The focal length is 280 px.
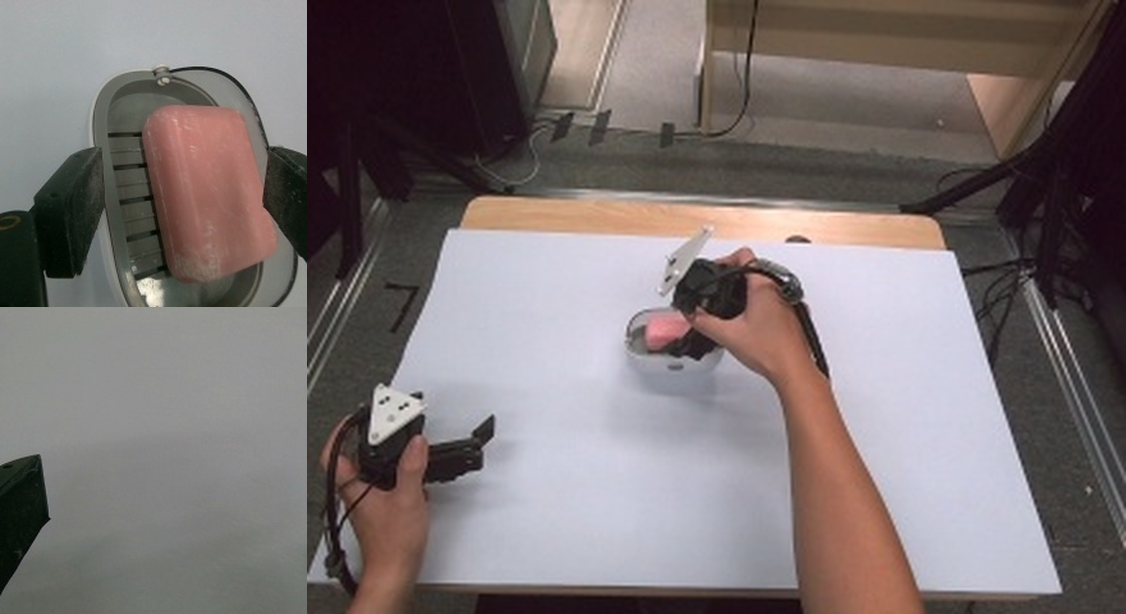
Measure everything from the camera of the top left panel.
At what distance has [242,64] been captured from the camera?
0.206 m

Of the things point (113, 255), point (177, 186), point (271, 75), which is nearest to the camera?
point (113, 255)

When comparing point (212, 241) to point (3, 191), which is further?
point (3, 191)

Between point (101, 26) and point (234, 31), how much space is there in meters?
0.102

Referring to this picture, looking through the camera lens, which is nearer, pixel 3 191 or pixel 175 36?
pixel 3 191

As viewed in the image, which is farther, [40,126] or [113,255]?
[40,126]

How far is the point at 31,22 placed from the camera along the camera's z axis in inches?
8.22

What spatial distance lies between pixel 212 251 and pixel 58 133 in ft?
0.432

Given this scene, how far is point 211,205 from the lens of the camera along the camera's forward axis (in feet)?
0.390

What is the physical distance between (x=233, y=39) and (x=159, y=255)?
0.175 meters

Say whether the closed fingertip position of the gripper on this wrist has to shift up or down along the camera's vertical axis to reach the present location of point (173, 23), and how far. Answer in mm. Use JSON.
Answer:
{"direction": "up", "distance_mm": 107}

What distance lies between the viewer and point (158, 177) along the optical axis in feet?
0.356

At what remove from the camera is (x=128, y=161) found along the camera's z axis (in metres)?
0.119

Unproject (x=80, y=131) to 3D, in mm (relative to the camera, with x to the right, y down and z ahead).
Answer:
(-49, -15, 186)

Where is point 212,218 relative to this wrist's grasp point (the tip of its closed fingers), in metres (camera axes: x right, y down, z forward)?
(0.012, 0.021, 0.005)

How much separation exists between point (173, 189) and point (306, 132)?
13.3 centimetres

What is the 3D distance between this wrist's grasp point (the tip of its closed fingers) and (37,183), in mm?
106

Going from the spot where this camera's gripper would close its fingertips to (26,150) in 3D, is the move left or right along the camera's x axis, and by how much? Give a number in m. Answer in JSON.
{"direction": "left", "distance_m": 0.095}

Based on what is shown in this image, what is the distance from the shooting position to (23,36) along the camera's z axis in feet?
0.673

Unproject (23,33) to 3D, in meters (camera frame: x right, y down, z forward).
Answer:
(-0.095, -0.088, 0.206)

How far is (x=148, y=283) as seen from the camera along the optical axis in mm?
101

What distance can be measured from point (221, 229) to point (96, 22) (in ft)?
0.586

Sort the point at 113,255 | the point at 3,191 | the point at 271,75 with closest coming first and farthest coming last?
the point at 113,255, the point at 3,191, the point at 271,75

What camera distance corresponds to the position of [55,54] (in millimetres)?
202

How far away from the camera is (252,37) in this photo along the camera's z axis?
0.213 metres

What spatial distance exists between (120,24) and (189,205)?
0.529 feet

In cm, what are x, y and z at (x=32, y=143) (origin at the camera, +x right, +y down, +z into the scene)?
(-7.8, -0.6, 18.3)
